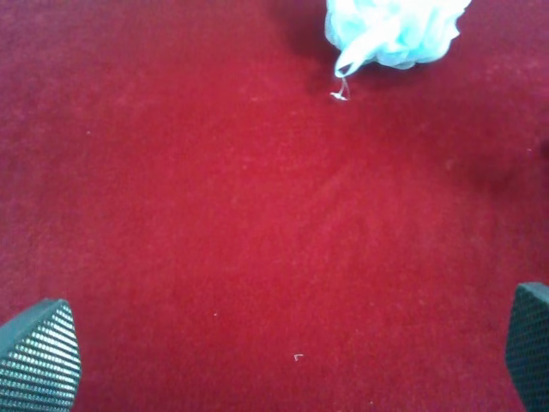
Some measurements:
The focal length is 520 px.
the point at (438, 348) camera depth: 36.4 centimetres
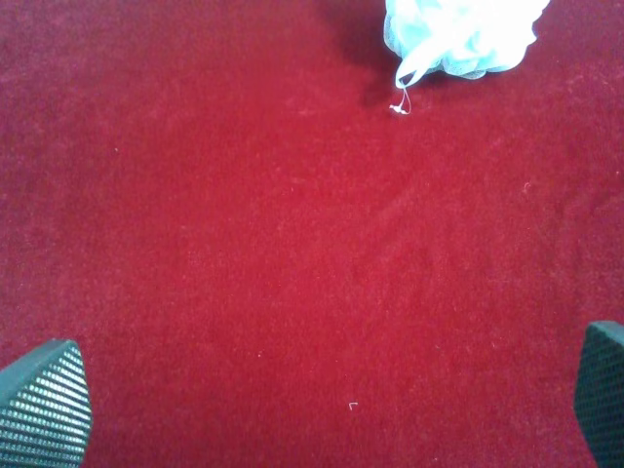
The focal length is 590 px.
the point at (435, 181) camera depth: 45.3 centimetres
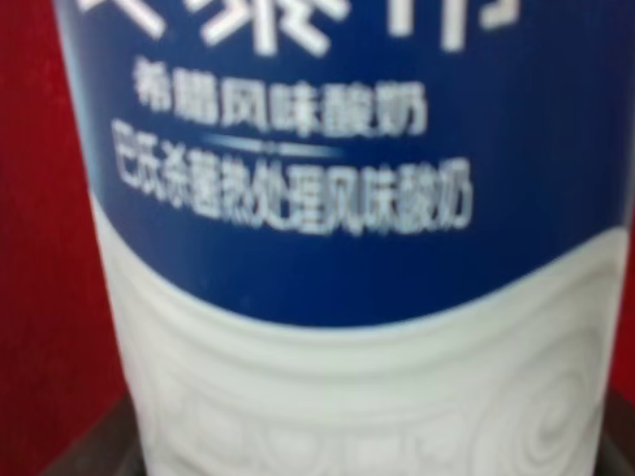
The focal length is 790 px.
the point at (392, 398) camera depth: 6.3 centimetres
